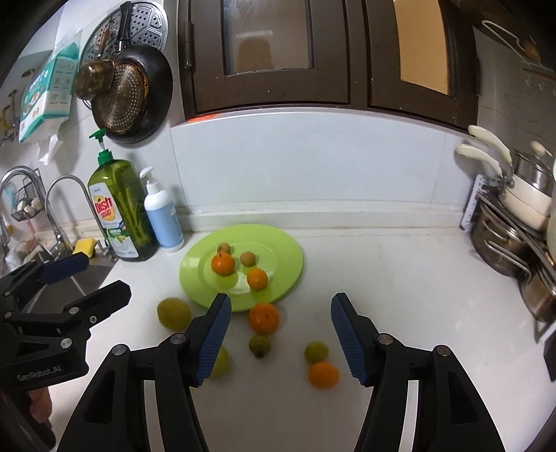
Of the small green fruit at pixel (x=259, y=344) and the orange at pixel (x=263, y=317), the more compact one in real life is the small green fruit.
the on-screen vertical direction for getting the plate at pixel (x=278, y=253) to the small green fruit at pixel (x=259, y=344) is down
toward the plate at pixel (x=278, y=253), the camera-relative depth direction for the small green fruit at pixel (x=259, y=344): farther
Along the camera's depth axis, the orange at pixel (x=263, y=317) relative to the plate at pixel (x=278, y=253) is closer.
